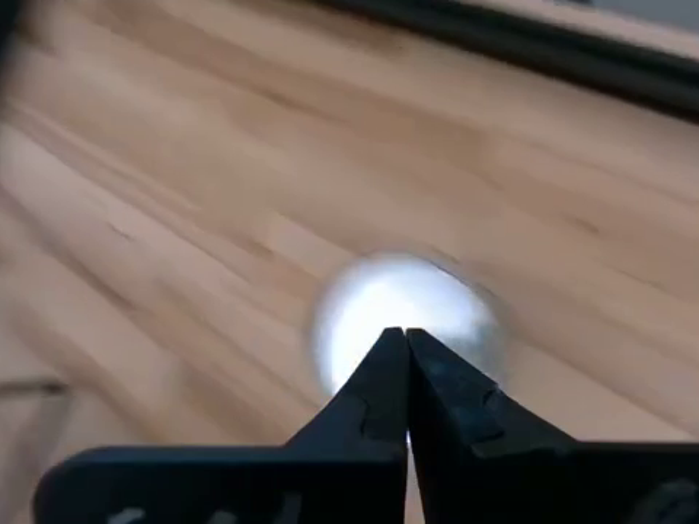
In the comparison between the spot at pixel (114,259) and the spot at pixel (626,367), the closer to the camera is the spot at pixel (626,367).
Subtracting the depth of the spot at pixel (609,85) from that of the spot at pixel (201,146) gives 11 cm.
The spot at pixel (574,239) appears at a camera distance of 24 cm.
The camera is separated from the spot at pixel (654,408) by 22 cm.
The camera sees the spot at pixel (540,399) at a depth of 24 cm.
